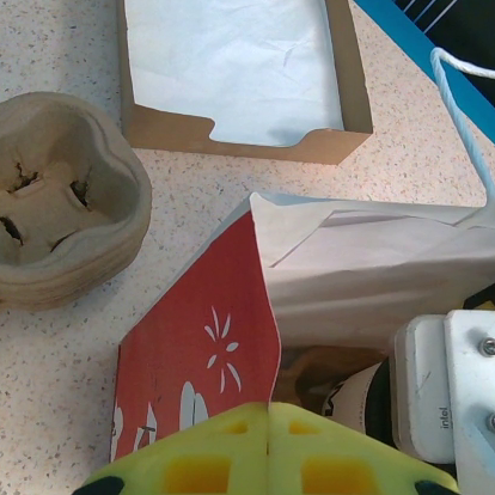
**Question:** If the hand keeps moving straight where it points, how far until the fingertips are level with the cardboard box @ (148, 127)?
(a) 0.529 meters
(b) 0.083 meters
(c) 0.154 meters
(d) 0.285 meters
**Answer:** (d)

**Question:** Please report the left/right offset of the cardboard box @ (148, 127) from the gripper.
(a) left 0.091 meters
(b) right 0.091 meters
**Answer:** (a)

